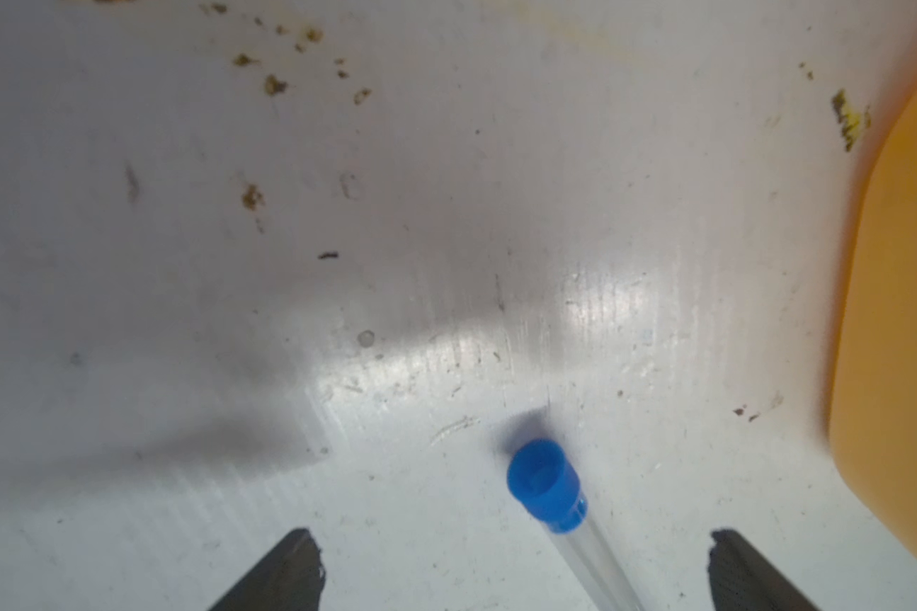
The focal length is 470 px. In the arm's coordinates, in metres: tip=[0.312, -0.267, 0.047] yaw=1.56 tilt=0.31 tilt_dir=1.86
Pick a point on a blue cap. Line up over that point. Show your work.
Blue cap: at (542, 478)
Where the gripper would land: (448, 435)
Offset right in the picture ≈ 0.021 m
Offset up in the picture ≈ -0.010 m
Picture right, in the arm's axes = (cos(yaw), sin(yaw)) = (cos(1.56), sin(1.56)) = (0.011, 1.000)
Picture up, in the arm's axes = (-sin(yaw), cos(yaw)) = (-1.000, 0.011)
Move = offset right × picture right + offset up × picture up = 0.021 × (0.011, 1.000) + (-0.010) × (-1.000, 0.011) = (0.010, 0.021) m
Goal = tip + move = (0.312, -0.267) + (0.010, 0.021) = (0.322, -0.246) m
Distance to move = √(0.010² + 0.021²) = 0.023 m
Already lined up (within 0.02 m)? 0.023 ≥ 0.02, so no
